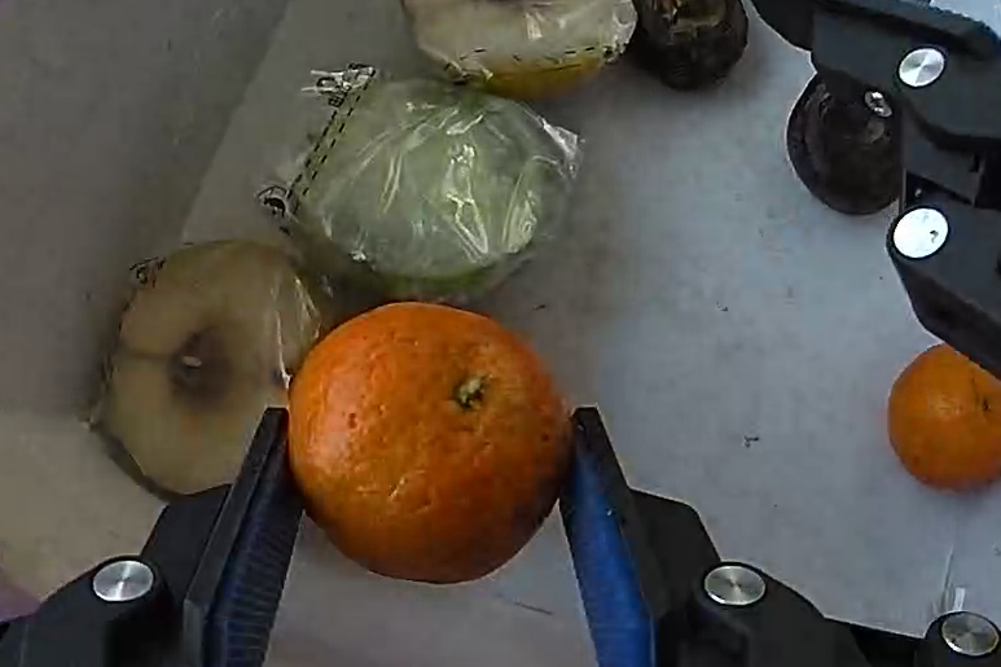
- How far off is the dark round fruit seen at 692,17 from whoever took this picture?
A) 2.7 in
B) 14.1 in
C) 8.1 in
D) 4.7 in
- C
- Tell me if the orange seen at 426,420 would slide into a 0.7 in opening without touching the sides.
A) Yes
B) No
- B
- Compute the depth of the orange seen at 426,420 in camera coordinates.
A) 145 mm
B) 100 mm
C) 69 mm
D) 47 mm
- B
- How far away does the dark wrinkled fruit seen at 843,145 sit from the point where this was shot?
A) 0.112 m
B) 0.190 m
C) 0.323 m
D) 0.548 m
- B
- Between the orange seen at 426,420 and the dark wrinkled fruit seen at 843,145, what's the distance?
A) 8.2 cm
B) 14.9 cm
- B
